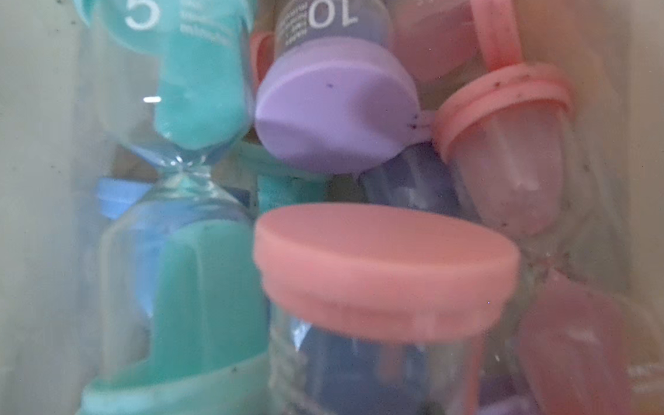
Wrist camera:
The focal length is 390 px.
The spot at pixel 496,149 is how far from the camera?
roughly 10.6 centimetres
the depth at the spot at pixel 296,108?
roughly 10.1 centimetres
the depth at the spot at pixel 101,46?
roughly 9.6 centimetres
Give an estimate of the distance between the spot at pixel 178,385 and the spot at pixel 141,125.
roughly 5.5 centimetres
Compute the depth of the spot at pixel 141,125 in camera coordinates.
roughly 9.7 centimetres
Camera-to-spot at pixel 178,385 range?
roughly 8.5 centimetres
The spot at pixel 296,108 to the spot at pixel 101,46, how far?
roughly 4.7 centimetres
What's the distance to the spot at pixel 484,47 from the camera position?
roughly 10.3 centimetres
